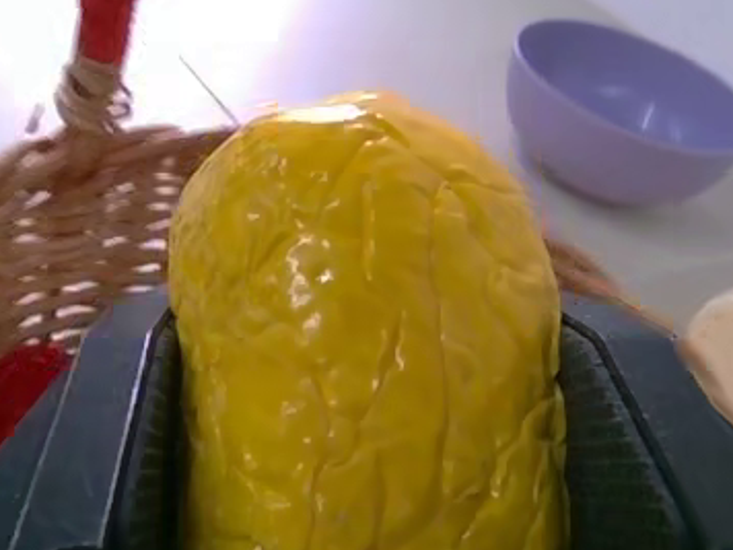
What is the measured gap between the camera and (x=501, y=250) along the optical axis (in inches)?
3.09

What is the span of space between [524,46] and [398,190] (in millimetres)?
423

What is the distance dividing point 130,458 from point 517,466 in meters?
0.03

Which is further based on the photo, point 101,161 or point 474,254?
point 101,161

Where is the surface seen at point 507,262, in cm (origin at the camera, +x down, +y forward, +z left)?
(-0.1, 7.8, -1.3)

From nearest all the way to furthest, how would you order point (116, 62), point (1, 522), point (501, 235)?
point (1, 522) → point (501, 235) → point (116, 62)

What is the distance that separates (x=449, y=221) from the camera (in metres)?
0.08

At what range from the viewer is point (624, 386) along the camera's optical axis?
0.07m

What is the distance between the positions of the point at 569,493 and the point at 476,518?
0.01 metres

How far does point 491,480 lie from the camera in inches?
2.75

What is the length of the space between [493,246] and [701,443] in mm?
24

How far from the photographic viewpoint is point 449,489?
68mm

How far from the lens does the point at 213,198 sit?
8.1 centimetres

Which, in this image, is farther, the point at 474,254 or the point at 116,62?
the point at 116,62

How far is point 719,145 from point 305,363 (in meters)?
0.46

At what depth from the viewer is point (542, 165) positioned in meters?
0.49

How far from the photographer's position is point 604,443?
0.230ft

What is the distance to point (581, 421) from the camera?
74 millimetres

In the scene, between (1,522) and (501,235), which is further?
(501,235)

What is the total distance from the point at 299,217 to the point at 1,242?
0.13 m

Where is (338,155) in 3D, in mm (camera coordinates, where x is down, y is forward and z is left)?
(-11, 77, 3)

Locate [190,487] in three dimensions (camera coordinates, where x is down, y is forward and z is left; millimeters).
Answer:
(19, 72, 16)

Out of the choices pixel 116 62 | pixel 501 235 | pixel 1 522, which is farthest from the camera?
pixel 116 62
